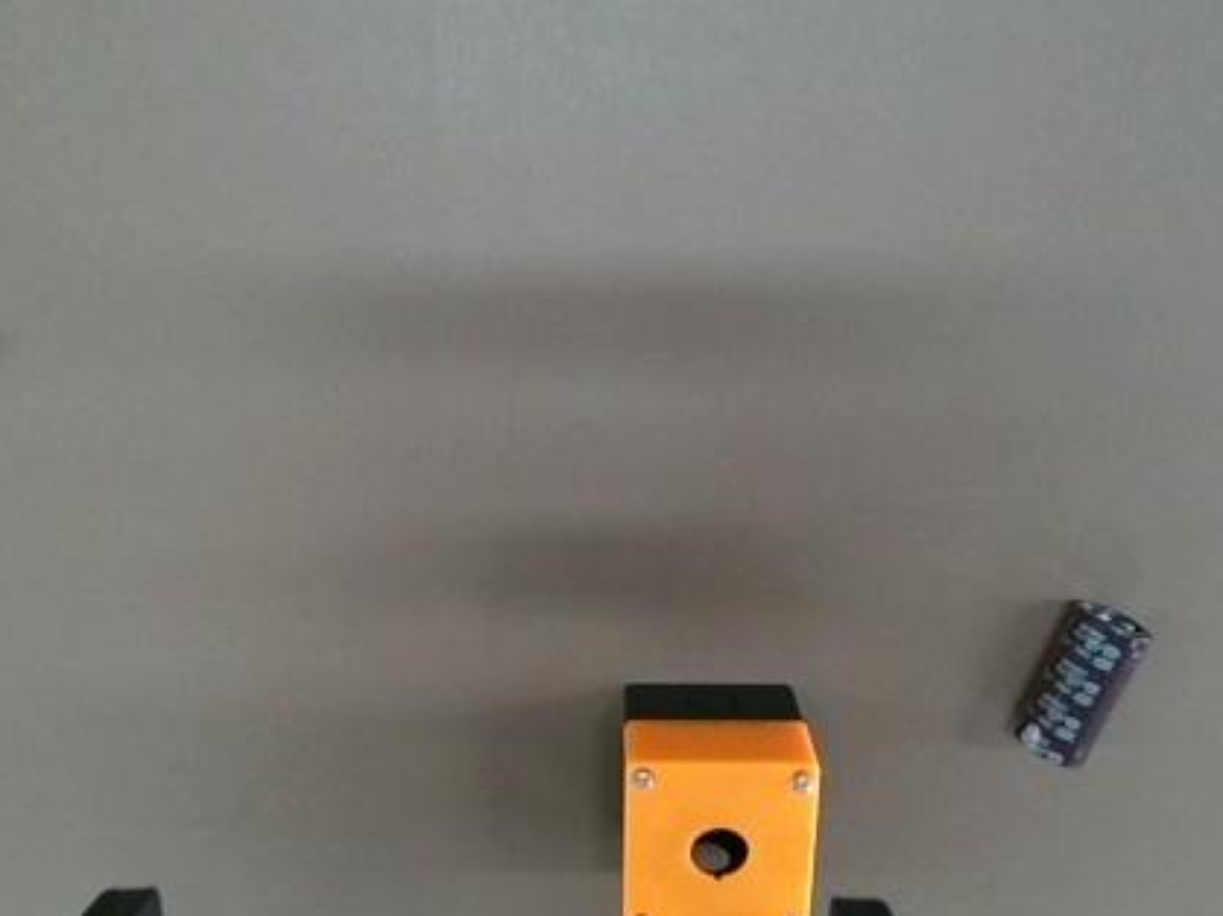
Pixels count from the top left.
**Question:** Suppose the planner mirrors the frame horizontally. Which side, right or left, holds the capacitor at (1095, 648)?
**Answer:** Left

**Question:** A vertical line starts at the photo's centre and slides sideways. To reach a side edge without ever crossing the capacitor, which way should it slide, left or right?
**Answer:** Left

